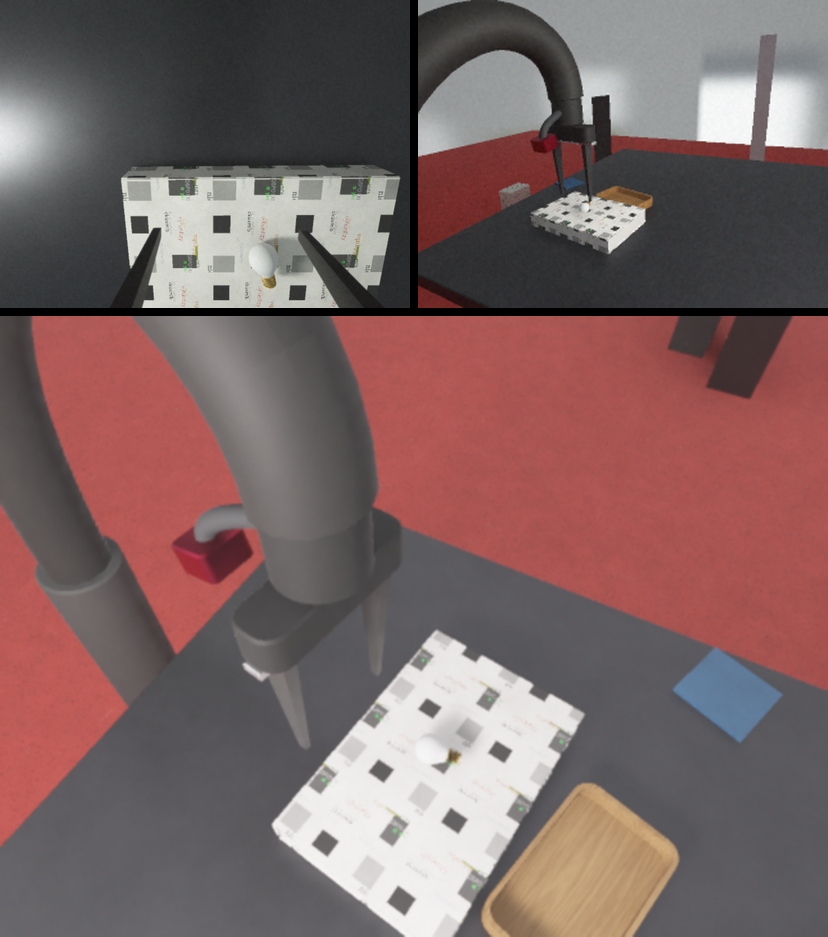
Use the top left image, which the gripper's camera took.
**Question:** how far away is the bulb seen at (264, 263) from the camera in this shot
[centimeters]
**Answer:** ~19.4 centimeters

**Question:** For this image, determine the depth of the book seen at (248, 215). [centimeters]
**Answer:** ~21.0 centimeters

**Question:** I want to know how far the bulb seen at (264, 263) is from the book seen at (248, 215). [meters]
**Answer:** ~0.039 meters

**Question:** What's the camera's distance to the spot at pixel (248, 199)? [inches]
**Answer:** ~8.1 inches

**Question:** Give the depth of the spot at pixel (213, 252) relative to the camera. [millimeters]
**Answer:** ~219 millimeters

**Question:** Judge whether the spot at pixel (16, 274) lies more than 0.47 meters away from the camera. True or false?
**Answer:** False

